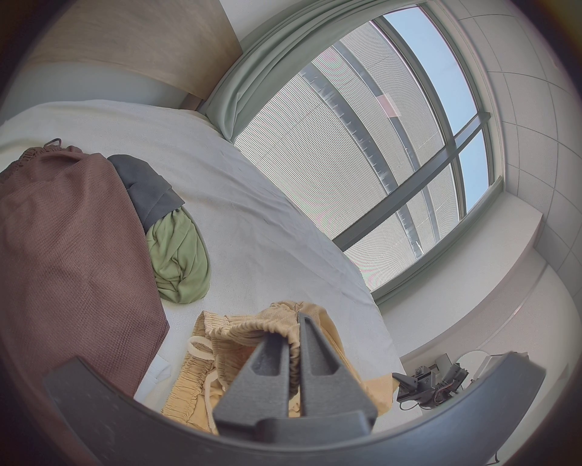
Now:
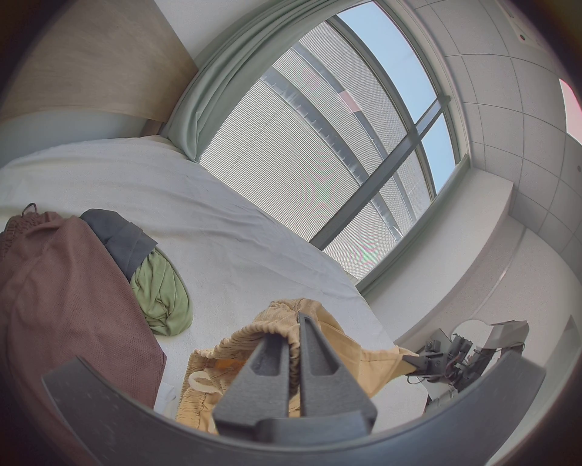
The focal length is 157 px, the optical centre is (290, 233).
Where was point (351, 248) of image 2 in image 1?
[369, 257]
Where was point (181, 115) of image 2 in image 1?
[222, 94]
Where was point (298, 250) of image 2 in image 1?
[321, 246]
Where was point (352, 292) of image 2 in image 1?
[368, 298]
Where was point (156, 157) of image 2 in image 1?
[193, 128]
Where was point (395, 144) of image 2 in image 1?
[430, 156]
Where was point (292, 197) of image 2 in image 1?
[321, 192]
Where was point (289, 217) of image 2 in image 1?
[315, 212]
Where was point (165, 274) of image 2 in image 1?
[187, 234]
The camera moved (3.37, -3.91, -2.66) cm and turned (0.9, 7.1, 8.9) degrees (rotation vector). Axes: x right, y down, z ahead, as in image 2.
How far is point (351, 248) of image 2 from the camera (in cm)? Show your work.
Same point in image 1: (369, 257)
Lens distortion: too large to triangulate
Depth: about 171.0 cm
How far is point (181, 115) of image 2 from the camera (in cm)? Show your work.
Same point in image 1: (222, 94)
Lens distortion: too large to triangulate
Depth: about 64.4 cm
